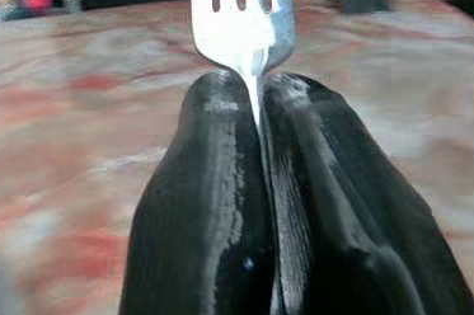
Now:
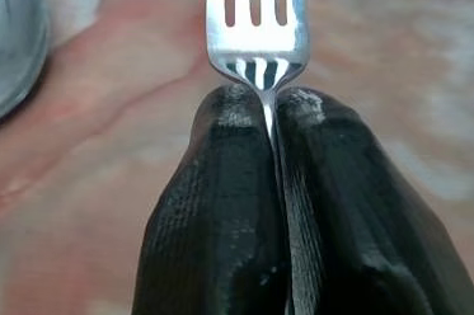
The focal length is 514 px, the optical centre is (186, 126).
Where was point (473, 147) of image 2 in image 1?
out of view
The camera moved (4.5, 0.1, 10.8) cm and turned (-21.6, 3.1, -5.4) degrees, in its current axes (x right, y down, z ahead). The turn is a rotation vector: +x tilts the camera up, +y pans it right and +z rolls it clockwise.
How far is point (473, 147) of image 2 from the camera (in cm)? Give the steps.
Match in image 1: out of view, so can't triangulate
Estimated depth ≈ 12.3 cm
